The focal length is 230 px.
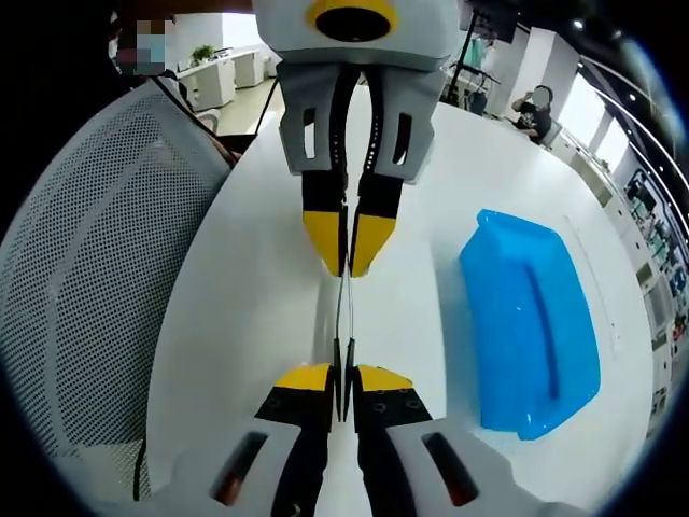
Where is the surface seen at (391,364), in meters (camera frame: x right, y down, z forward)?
(0.029, 0.066, 0.136)

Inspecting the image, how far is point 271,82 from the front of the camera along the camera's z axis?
114.29 inches

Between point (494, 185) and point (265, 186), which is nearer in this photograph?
point (265, 186)

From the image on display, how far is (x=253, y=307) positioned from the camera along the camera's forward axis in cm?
14.8

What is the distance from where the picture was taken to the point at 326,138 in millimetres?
101

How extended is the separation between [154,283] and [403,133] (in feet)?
0.735

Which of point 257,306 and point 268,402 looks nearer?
point 268,402

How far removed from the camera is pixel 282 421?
5.8cm

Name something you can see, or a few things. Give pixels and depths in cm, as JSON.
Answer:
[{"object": "tweezers", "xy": [346, 301], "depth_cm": 15.9}]

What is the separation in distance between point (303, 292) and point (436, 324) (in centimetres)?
10.0

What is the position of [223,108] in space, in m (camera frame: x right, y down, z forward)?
(-1.619, -2.036, 2.152)

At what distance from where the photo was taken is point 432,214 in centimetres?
21.9

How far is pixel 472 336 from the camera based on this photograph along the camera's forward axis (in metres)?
0.151

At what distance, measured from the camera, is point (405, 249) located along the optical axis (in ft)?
0.622

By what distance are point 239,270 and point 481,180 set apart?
331 mm

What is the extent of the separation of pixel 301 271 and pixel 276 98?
10.269 ft

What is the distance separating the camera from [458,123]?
423mm

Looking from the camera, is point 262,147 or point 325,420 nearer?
point 325,420
